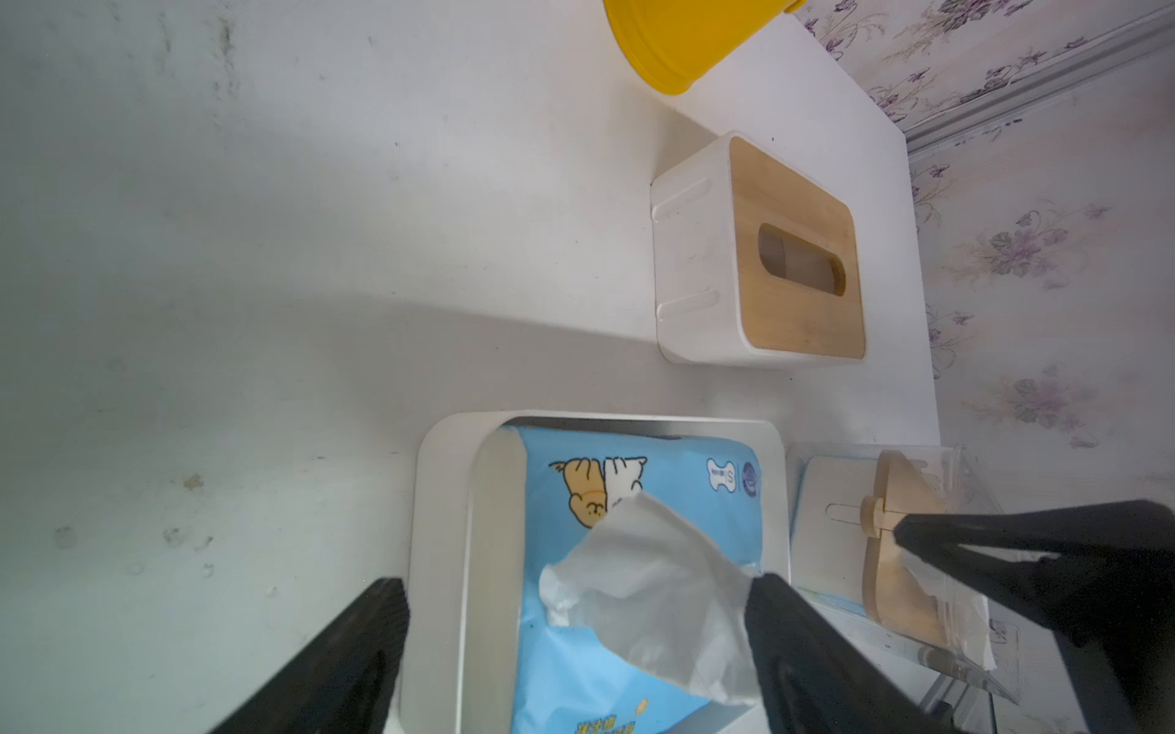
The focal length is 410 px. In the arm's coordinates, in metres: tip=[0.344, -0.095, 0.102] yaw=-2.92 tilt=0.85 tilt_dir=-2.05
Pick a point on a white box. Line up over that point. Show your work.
White box: pixel (690, 255)
Spot straight below the gripper: (442, 520)
Error right in the image ≈ 0.129 m
Error up in the image ≈ 0.129 m
Image right, in the arm's axes = (cos(yaw), sin(yaw)) = (cos(-2.92), sin(-2.92)) = (-0.976, -0.220)
Image up, in the arm's axes = (-sin(yaw), cos(yaw)) = (0.220, -0.976)
Move = error right × image right + error up × image up = 0.129 × (-0.976, -0.220) + 0.129 × (0.220, -0.976) = (-0.098, -0.154) m
Goal = tip + move = (0.344, -0.095) + (-0.098, -0.154) = (0.246, -0.249) m
Length of the move = √((-0.098)² + (-0.154)²) = 0.183 m
Lined up to begin with (within 0.02 m)? 0.183 ≥ 0.02, so no
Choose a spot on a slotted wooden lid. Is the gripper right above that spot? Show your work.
Slotted wooden lid: pixel (775, 185)
Spot straight below the gripper: (442, 520)
Error right in the image ≈ 0.179 m
Error up in the image ≈ 0.174 m
Image right, in the arm's axes = (cos(yaw), sin(yaw)) = (cos(-2.92), sin(-2.92)) = (-0.976, -0.220)
Image up, in the arm's axes = (-sin(yaw), cos(yaw)) = (0.220, -0.976)
Move = error right × image right + error up × image up = 0.179 × (-0.976, -0.220) + 0.174 × (0.220, -0.976) = (-0.136, -0.209) m
Goal = tip + move = (0.344, -0.095) + (-0.136, -0.209) = (0.208, -0.304) m
Length of the move = √((-0.136)² + (-0.209)²) = 0.249 m
Lined up (within 0.02 m)? 0.249 ≥ 0.02, so no
